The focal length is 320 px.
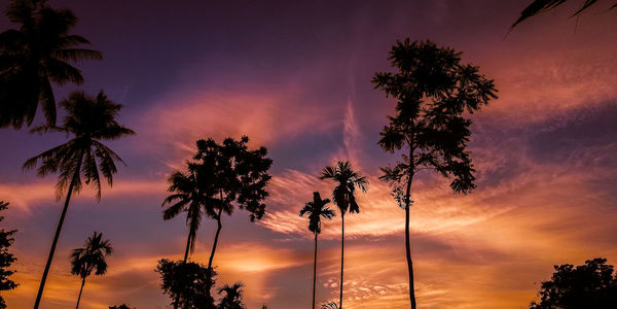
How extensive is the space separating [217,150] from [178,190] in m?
6.54

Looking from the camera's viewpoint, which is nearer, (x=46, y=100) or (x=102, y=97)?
(x=46, y=100)

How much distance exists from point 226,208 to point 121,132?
1182cm

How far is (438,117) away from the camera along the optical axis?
67.2 feet

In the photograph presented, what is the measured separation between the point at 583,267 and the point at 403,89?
2613 cm

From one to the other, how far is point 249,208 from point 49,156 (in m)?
16.7

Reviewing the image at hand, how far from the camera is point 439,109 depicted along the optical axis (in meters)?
20.4

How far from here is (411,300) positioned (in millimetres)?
17609

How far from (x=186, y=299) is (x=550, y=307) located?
3528 centimetres

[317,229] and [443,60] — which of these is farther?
[317,229]

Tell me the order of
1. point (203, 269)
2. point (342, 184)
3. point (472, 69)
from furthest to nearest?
point (342, 184)
point (203, 269)
point (472, 69)

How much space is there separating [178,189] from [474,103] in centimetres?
2875

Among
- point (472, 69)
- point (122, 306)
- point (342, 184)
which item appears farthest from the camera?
point (122, 306)

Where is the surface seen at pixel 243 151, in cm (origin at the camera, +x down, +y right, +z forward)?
(-26, -668, 3231)

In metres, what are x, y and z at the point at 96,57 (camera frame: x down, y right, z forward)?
(-6.88, -15.04, 22.38)

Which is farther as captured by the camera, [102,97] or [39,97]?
[102,97]

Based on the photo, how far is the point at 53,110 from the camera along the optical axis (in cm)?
2133

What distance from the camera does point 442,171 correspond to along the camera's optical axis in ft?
66.8

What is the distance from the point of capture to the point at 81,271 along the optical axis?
47281 mm

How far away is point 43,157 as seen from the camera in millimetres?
22391

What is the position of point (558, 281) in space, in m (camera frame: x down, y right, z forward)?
(12.21, 24.07, 30.38)

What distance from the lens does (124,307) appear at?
50.2 meters

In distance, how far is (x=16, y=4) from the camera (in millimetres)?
19391
